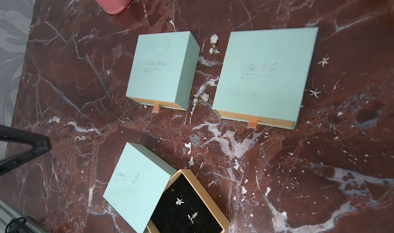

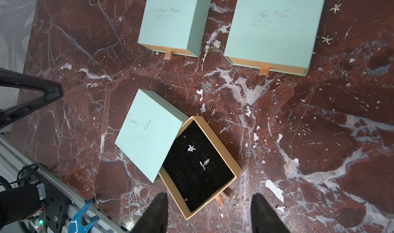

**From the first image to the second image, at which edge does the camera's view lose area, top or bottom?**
Top

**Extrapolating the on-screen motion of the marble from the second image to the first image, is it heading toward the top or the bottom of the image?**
The bottom

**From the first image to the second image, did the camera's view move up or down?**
Down

